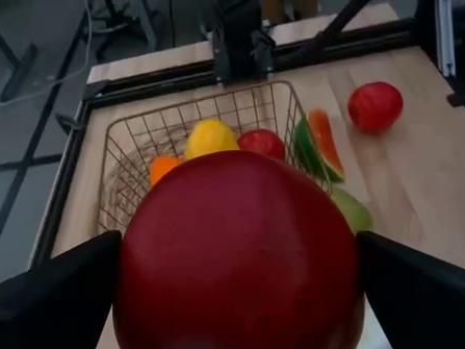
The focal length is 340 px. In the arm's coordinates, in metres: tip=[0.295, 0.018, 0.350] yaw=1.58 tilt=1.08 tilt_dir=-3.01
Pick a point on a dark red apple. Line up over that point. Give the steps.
Dark red apple: pixel (239, 300)
Where the gripper would land: (244, 249)
Error right in the picture ≈ 0.000 m
Error up in the picture ≈ -0.025 m
Picture right, in the arm's axes = (cos(yaw), sin(yaw)) = (cos(1.58), sin(1.58)) = (-0.009, 1.000)
Picture up, in the arm's axes = (-sin(yaw), cos(yaw)) = (-1.000, -0.009)
Move = error right * picture right + error up * picture up = 0.000 * (-0.009, 1.000) + (-0.025) * (-1.000, -0.009) = (0.025, 0.000) m
Goal = tip + move = (0.295, 0.018) + (0.025, 0.000) = (0.320, 0.018) m
Length of the move = sqrt(0.025^2 + 0.000^2) = 0.025 m
Lined up to begin with (within 0.02 m)? 0.025 >= 0.02, so no
